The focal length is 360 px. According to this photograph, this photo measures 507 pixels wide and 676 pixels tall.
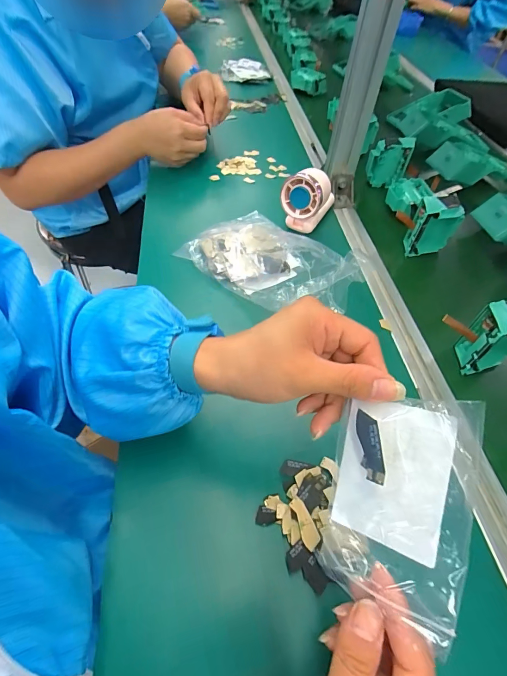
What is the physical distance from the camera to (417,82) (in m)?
1.11

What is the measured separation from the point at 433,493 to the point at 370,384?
65mm

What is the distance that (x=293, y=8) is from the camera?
1531 millimetres

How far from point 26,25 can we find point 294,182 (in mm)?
420

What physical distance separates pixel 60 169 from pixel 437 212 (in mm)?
579

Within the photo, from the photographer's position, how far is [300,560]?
0.27 m

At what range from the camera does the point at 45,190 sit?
1.995ft

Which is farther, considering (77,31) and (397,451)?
(77,31)

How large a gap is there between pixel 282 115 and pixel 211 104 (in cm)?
28.2

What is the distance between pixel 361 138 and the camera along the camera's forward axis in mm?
562

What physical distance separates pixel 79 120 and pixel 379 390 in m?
0.69

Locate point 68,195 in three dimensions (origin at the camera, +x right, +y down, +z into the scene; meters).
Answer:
(-0.327, -0.252, 0.628)

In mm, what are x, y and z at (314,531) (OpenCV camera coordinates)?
(47, 150, 274)

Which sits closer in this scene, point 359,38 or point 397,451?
point 397,451

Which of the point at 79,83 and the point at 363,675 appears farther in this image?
the point at 79,83

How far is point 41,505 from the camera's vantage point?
27.0 centimetres

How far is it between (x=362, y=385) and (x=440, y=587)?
10.3 centimetres

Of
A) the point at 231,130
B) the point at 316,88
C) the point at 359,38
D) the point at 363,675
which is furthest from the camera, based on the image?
the point at 316,88

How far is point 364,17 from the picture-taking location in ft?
1.46

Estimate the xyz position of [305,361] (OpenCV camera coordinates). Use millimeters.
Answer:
(31, 14, 211)

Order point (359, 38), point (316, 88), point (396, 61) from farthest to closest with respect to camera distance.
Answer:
1. point (396, 61)
2. point (316, 88)
3. point (359, 38)

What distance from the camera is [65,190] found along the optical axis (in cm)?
61.8

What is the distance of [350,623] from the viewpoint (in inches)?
7.30
